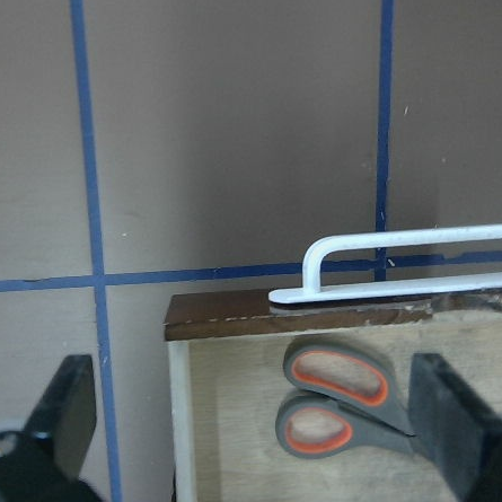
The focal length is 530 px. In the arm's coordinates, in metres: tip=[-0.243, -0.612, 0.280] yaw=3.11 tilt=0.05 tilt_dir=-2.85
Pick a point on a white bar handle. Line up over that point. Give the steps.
White bar handle: pixel (311, 292)
Where the gripper would land: (219, 212)
Gap right in the picture ≈ 0.046 m
Gap up in the picture ≈ -0.022 m
Picture right, in the arm's axes = (cos(yaw), sin(yaw)) = (cos(3.11), sin(3.11)) = (-1.000, 0.032)
Picture up, in the arm's axes = (-sin(yaw), cos(yaw)) = (-0.032, -1.000)
Move = gap right * picture right + gap up * picture up = 0.046 * (-1.000, 0.032) + (-0.022) * (-0.032, -1.000) = (-0.045, 0.023) m
New position = tip + move = (-0.243, -0.612) + (-0.045, 0.023) = (-0.288, -0.589) m
Length of the move = sqrt((-0.045)^2 + 0.023^2) = 0.051 m
Already lined up (within 0.02 m)? 0.051 >= 0.02, so no
